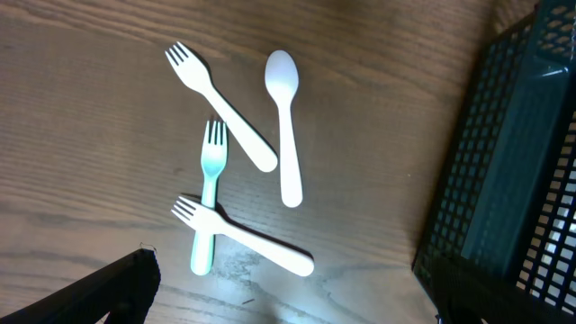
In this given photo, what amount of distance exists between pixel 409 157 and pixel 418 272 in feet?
0.397

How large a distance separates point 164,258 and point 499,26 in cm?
43.2

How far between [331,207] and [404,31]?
0.653 ft

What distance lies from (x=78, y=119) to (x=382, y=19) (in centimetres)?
33.0

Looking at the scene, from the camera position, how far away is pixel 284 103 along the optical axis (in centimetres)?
30.0

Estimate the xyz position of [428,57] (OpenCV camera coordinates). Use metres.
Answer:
(0.146, -0.111, 0.306)

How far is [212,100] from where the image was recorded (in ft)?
0.978

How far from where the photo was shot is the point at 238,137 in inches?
11.80

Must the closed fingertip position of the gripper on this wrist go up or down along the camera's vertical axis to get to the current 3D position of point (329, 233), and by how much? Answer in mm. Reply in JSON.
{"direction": "down", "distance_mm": 43}

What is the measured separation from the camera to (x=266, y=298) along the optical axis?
1.037 ft

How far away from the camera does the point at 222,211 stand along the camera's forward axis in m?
0.308

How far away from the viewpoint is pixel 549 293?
0.277 meters

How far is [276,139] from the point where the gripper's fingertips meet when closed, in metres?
0.218

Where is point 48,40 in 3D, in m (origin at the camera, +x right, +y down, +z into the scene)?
(-0.244, -0.122, 0.291)

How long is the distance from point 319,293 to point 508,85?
267 mm

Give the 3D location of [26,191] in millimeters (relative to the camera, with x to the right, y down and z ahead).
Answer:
(-274, 30, 300)

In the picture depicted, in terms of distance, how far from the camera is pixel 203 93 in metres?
0.297

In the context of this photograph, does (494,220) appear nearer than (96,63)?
No

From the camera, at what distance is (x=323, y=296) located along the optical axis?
31.8 centimetres

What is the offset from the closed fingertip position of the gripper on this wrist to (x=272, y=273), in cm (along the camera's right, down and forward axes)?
(-1.9, 8.5, 21.9)

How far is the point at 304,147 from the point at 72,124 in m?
0.240

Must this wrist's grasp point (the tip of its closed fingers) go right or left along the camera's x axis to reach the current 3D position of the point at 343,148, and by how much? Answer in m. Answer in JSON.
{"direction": "right", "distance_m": 0.057}

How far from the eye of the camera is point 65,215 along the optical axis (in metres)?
0.303
